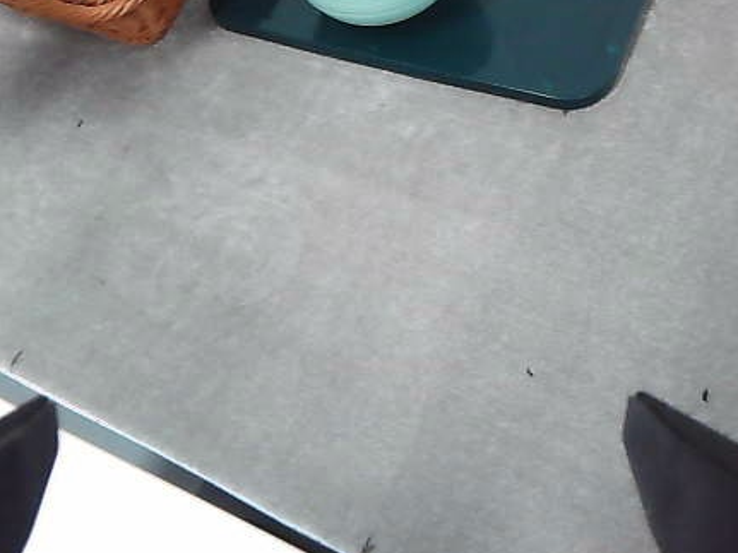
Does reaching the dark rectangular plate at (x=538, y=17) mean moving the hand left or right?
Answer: right
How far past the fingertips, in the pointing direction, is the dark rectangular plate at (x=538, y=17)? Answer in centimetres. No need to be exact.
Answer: 36 cm
